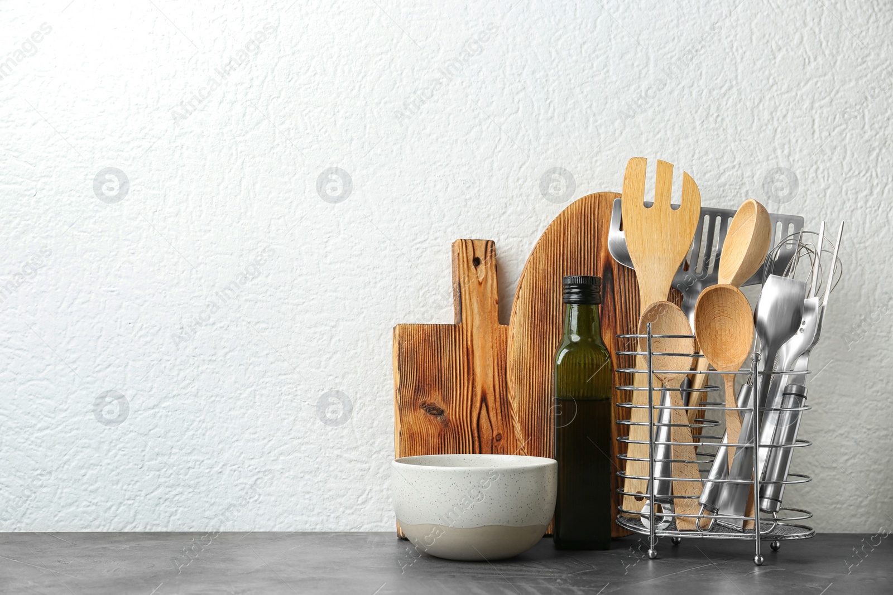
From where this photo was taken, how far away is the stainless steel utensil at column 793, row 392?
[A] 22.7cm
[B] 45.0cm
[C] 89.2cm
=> [C] 89.2cm
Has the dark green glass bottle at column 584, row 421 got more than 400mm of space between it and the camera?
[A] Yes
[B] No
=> [A] Yes
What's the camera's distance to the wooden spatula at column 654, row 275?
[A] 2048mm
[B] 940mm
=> [B] 940mm
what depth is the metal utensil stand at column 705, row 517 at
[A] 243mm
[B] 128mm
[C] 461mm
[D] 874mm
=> [D] 874mm
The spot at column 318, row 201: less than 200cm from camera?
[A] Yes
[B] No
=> [A] Yes
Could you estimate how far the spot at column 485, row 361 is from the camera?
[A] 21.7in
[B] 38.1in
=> [B] 38.1in
